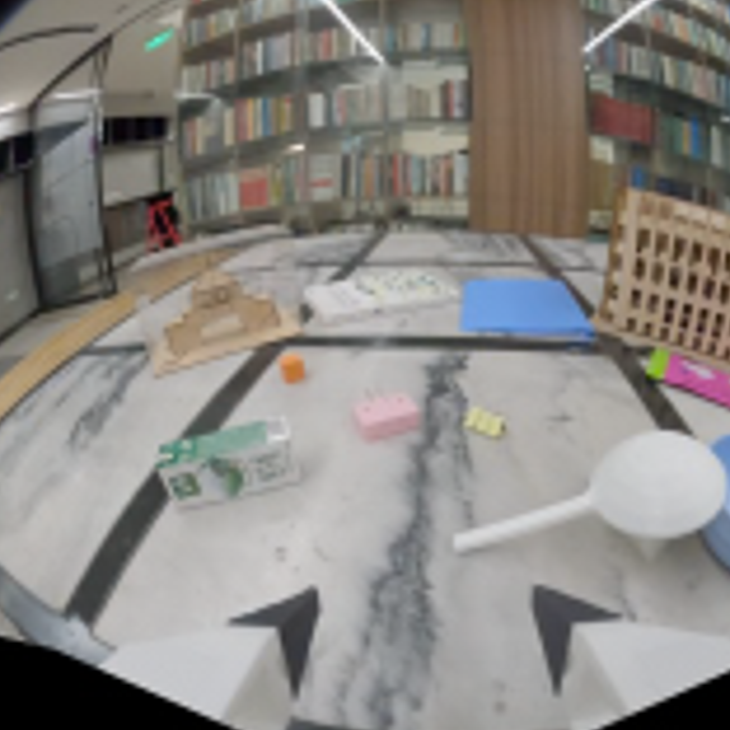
Input: Give the depth of point (184,278) relative to the camera. I need it in mm. Tell me briefly.
Output: I'd estimate 612 mm.
Input: Do you have the white ladle in sight?
Output: Yep
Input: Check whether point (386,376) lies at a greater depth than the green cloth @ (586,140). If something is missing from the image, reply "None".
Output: None
Input: Estimate depth: point (629,273). I need it in mm. Tell me briefly.
Output: Roughly 559 mm from the viewpoint.
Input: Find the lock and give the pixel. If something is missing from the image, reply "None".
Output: None
